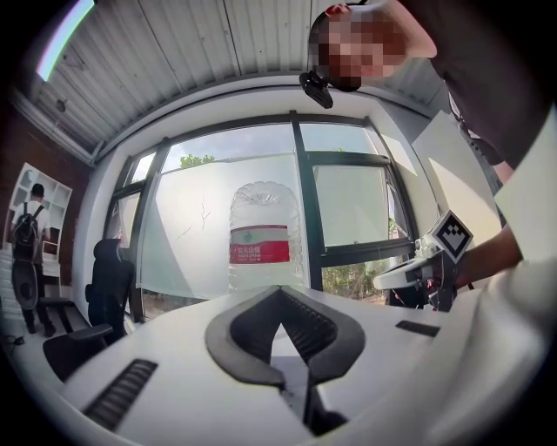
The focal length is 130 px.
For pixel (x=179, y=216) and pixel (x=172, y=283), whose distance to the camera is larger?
pixel (x=179, y=216)
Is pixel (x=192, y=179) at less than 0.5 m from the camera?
No.
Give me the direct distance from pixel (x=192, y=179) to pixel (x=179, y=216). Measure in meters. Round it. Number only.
0.39
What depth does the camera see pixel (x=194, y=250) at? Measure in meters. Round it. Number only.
0.95
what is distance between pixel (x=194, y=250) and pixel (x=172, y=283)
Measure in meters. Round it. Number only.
0.37
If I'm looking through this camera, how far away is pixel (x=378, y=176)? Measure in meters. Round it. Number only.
1.00
